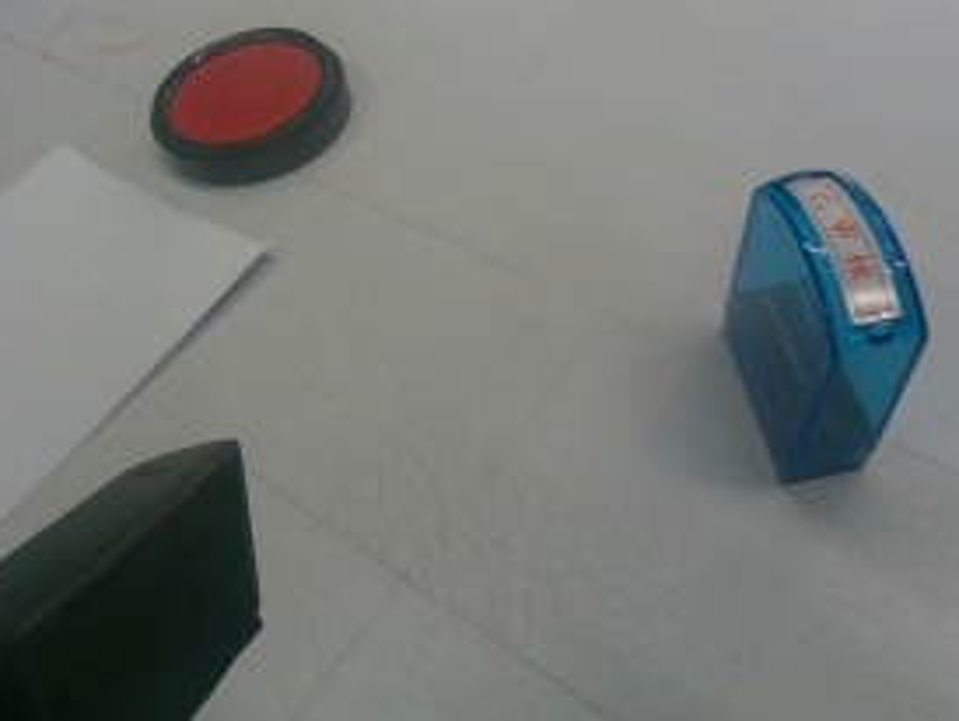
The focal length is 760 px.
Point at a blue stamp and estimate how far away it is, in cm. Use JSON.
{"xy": [827, 327], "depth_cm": 14.1}
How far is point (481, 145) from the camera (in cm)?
25.7
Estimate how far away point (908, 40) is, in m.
0.265
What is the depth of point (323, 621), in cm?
17.9
